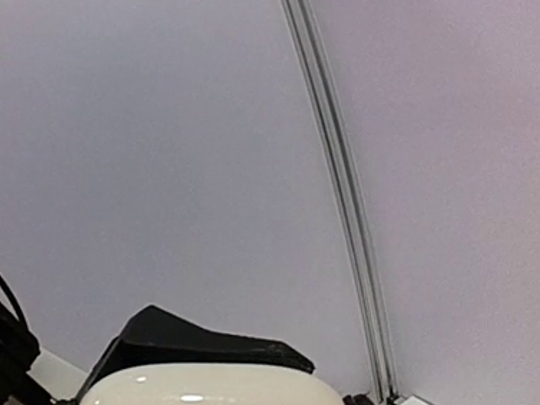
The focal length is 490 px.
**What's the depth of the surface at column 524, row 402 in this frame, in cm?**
It's roughly 58.0 centimetres from the lens.

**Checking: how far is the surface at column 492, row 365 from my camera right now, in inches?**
I'd say 24.5 inches.

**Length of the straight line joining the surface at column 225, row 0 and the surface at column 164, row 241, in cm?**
They're about 35.9 centimetres apart.

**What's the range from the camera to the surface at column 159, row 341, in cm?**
It's roughly 16.6 centimetres from the lens.

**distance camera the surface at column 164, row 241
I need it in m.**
0.653 metres, roughly.

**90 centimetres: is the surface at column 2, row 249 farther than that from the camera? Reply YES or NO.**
NO.

